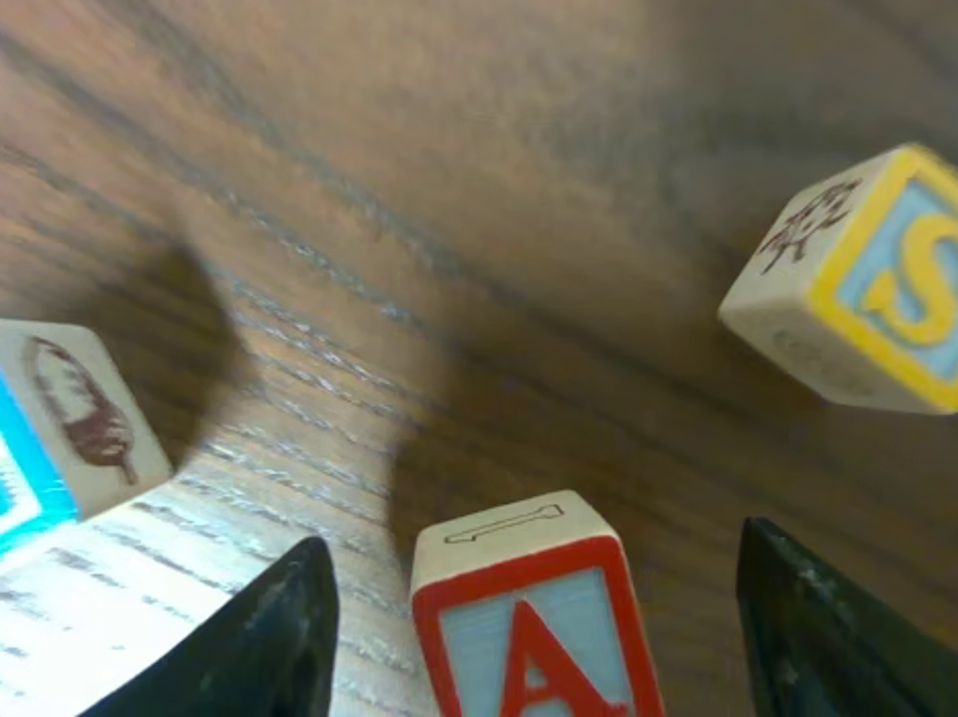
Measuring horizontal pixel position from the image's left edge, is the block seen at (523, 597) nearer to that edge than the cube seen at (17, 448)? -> no
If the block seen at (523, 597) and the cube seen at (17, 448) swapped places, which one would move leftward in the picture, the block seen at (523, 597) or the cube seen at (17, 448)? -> the block
